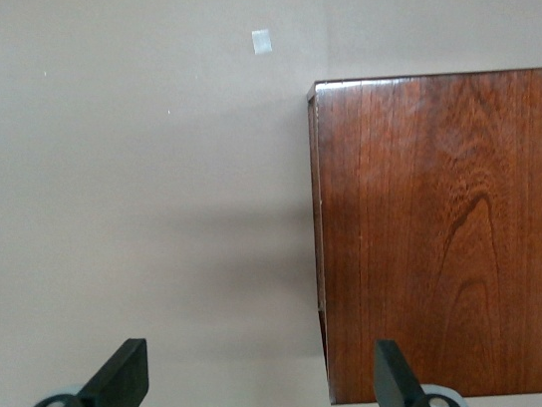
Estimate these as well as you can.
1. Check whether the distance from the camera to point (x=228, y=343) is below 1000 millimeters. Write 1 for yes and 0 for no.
1
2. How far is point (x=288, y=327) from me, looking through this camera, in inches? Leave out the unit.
24.9
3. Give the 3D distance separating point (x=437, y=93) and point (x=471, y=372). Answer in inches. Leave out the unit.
11.7
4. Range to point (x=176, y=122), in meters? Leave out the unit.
0.567
